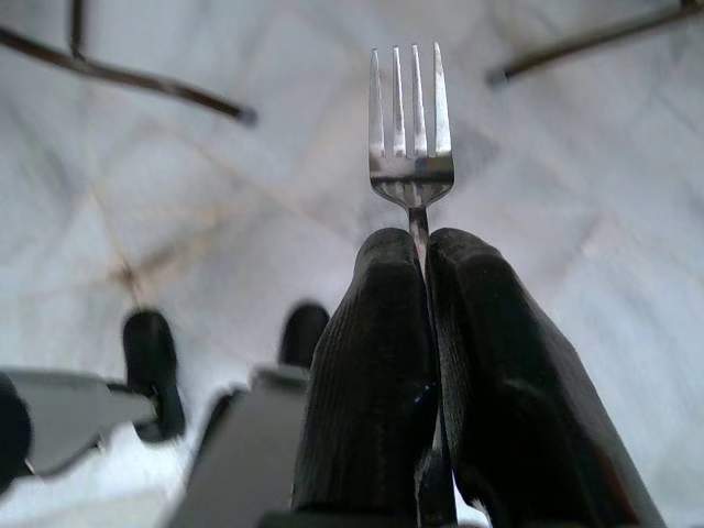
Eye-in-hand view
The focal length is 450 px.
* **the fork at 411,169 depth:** 113mm
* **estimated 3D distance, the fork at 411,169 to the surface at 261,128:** 625mm
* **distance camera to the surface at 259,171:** 684mm
